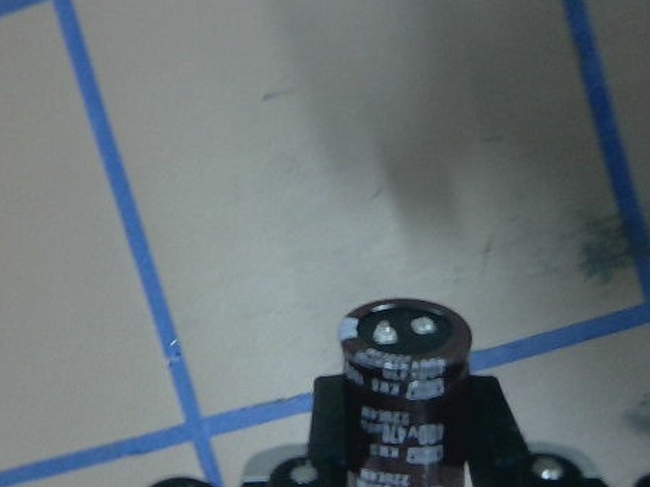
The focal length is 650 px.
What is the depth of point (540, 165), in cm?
31.8
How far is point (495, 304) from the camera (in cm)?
32.7
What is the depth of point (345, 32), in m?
0.323
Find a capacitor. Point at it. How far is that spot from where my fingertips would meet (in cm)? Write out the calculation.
Where the fingertips would meet: at (404, 416), depth ≈ 16.0 cm
Capacitor: at (408, 346), depth ≈ 14.4 cm
Ahead = object depth − fingertip depth = 14.4 − 16.0 = -1.6 cm
Right of the fingertips ≈ 0.0 cm
Down from the fingertips ≈ -2.2 cm
Total distance = √(ahead² + right² + down²) = √((-1.6)² + 0.0² + (-2.2)²) = 2.7 cm
